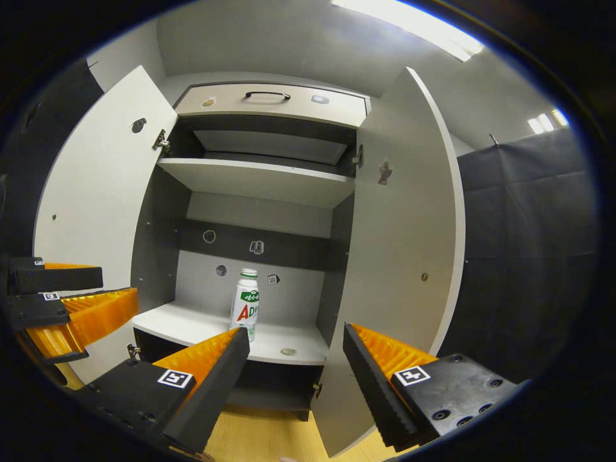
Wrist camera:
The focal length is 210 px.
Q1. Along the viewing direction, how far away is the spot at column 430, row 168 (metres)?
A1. approximately 0.180 metres

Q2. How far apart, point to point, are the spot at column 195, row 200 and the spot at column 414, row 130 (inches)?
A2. approximately 25.4 inches

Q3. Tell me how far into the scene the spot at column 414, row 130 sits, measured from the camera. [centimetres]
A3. approximately 20.4 centimetres

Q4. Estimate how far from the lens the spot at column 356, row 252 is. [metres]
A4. approximately 0.356 metres

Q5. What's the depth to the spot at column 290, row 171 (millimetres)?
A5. approximately 417 millimetres

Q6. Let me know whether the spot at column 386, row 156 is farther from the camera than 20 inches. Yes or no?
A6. no

